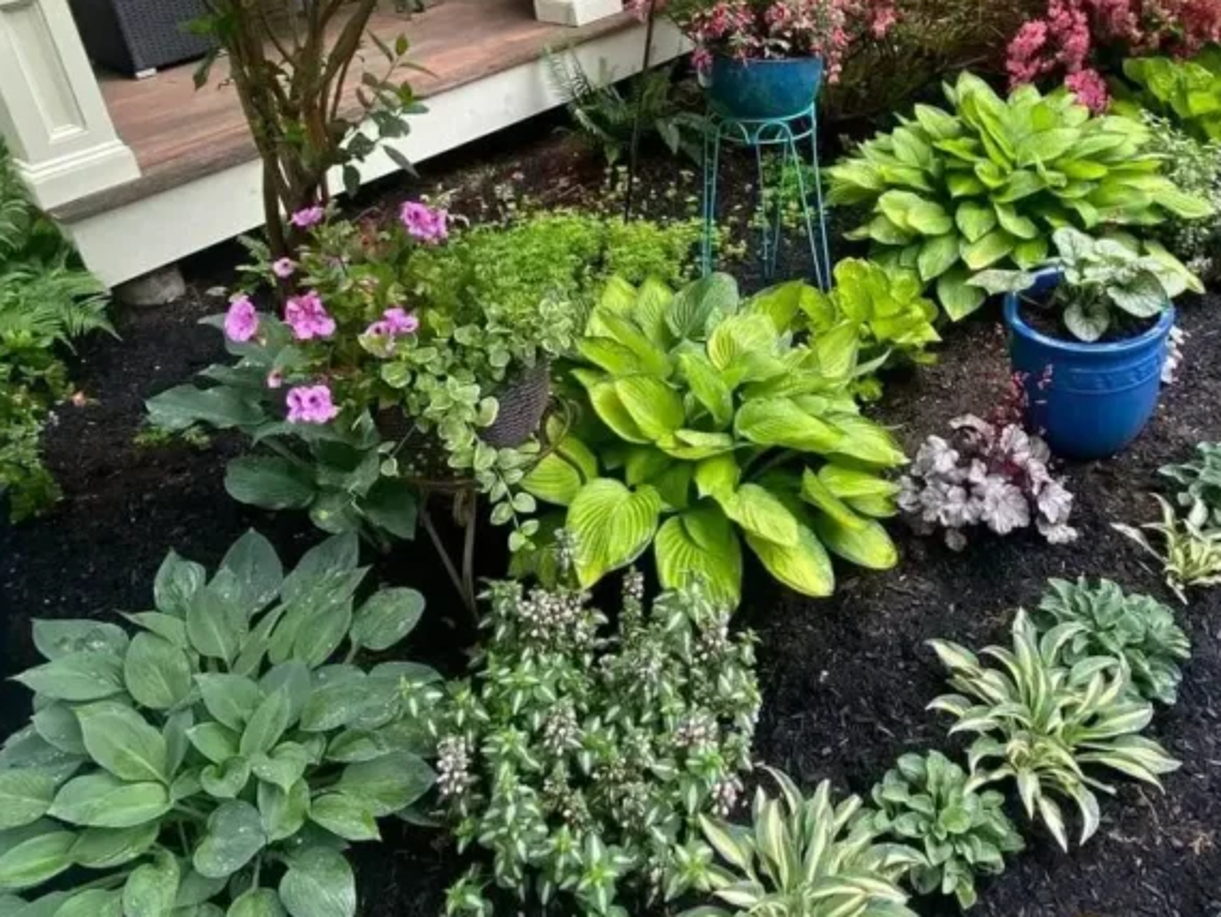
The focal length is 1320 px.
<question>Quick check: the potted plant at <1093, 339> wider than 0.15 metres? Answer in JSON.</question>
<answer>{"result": true}</answer>
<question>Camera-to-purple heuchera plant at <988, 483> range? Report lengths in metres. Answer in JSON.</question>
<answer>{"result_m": 2.5}</answer>
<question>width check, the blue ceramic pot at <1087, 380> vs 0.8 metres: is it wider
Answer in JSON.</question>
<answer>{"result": false}</answer>
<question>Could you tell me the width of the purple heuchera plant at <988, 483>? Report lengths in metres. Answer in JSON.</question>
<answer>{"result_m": 0.3}</answer>
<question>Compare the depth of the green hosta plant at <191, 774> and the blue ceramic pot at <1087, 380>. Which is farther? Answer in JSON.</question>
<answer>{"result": "blue ceramic pot"}</answer>
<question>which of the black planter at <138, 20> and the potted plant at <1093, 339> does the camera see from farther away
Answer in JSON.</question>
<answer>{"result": "black planter"}</answer>
